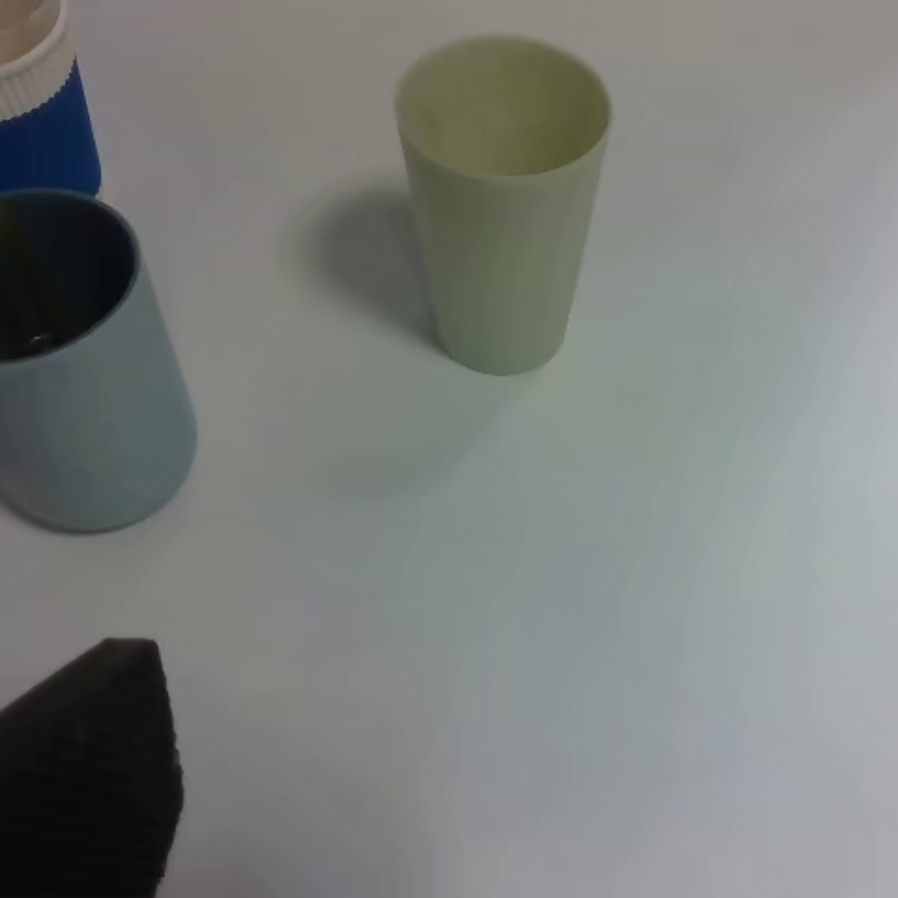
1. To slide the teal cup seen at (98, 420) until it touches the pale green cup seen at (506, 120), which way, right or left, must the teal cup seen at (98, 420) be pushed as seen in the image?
right
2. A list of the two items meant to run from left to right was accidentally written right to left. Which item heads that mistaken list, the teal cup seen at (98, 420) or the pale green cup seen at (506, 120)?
the pale green cup
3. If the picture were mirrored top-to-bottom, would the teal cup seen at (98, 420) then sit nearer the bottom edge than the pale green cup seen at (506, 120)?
no
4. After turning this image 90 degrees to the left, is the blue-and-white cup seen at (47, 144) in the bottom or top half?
bottom
